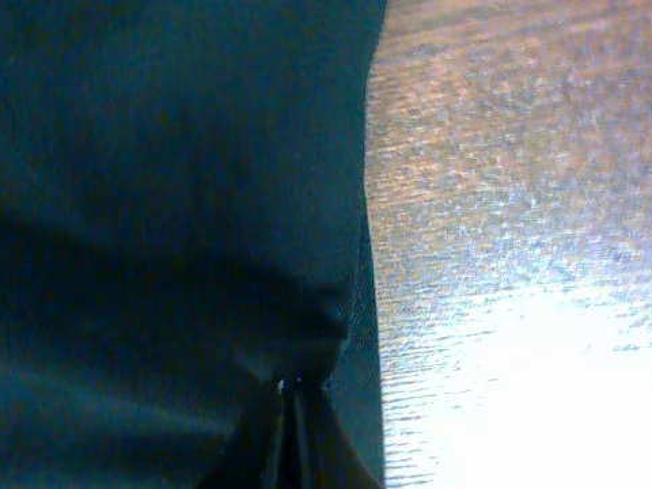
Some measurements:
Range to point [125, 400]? Point [125, 400] sits about 11.7 cm away.
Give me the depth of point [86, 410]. Maybe 11.9 cm.
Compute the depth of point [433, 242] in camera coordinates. It's 12.1 cm away.
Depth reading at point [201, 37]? About 9.9 cm from the camera.
